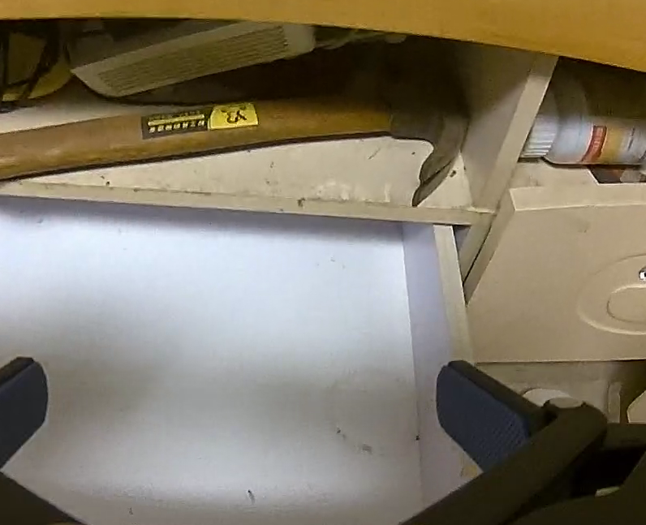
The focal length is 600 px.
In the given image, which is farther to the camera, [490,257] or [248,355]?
[248,355]

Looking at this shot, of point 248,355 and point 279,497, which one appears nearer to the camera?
point 279,497

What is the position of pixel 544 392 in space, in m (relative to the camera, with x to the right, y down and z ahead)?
(0.187, 0.109, 0.475)

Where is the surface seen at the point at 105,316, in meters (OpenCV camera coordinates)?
(-0.137, 0.035, 0.366)

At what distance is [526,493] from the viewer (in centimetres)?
6.9

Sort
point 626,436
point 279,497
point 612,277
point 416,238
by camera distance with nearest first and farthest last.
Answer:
point 626,436, point 279,497, point 612,277, point 416,238

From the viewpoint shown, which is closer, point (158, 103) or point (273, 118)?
point (273, 118)

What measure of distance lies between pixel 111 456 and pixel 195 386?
0.065 m

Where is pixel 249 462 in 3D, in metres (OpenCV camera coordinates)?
(-0.039, 0.112, 0.324)

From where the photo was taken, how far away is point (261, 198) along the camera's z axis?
32.8 cm

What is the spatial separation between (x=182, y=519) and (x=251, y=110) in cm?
23.0

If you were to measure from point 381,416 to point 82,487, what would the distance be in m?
0.176

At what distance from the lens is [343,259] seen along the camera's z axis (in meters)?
0.414

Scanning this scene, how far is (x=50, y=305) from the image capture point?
0.363 metres

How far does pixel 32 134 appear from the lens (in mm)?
303

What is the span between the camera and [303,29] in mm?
313

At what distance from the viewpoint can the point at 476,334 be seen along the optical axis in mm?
399

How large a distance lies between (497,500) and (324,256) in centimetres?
34.9

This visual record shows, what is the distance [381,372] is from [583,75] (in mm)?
221

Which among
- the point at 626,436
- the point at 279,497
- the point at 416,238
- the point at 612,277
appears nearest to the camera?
the point at 626,436

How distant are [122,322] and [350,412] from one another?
152mm

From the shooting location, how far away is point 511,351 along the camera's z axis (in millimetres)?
417

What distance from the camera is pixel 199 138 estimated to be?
321mm
